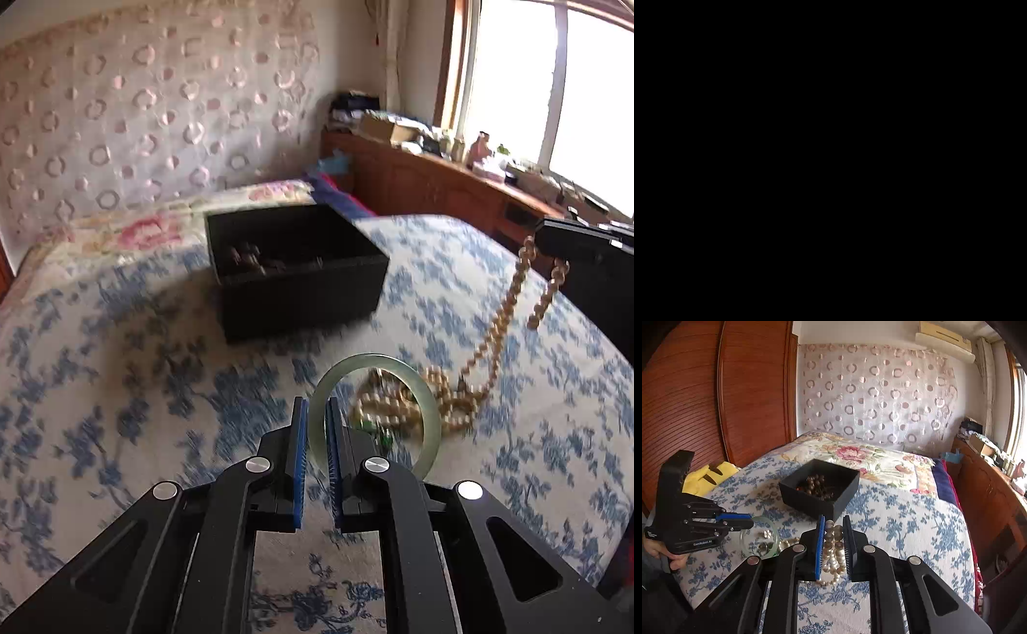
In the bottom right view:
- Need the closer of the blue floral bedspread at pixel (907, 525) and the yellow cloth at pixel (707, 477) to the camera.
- the blue floral bedspread
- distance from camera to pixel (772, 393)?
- 101.5 centimeters
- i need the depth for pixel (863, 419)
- 193.5 centimeters
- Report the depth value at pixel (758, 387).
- 84.7 centimeters
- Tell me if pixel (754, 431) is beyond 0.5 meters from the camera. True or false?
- true
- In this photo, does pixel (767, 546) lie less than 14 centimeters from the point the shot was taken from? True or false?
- false
